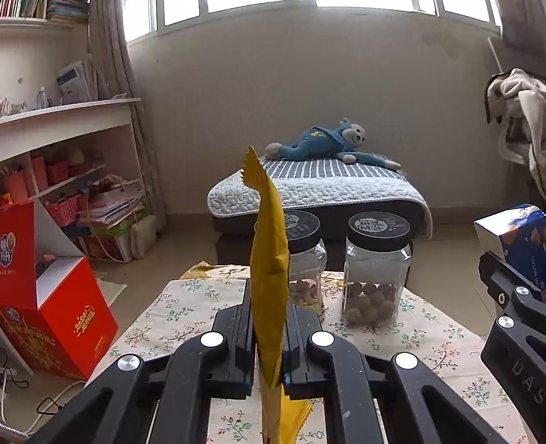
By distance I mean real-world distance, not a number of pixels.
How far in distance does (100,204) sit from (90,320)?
1.885 ft

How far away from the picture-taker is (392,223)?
361 mm

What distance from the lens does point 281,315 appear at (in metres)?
0.07

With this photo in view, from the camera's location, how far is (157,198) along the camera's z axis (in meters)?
1.31

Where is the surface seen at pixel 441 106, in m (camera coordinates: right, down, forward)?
(0.788, -0.532, 0.990)

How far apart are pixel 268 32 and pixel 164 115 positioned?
0.64 m

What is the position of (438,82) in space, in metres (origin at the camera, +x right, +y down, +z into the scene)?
(0.768, -0.639, 0.946)

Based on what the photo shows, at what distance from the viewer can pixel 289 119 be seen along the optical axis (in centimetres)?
113.5

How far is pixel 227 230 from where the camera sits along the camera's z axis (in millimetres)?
727

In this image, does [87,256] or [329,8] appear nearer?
[329,8]

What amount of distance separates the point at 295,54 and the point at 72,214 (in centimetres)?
124.0

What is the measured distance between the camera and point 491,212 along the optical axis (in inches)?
44.28

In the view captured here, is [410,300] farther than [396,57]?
No

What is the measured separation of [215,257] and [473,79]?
1496 mm

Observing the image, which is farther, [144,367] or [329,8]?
[329,8]

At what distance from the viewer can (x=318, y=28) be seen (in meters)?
0.94

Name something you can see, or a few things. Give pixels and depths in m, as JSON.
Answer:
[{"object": "tabletop", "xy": [436, 339], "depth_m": 0.331}, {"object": "open red box", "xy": [47, 304], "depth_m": 0.439}, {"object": "yellow wrapper", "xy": [267, 282], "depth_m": 0.069}]

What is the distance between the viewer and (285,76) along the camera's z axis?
1058 millimetres
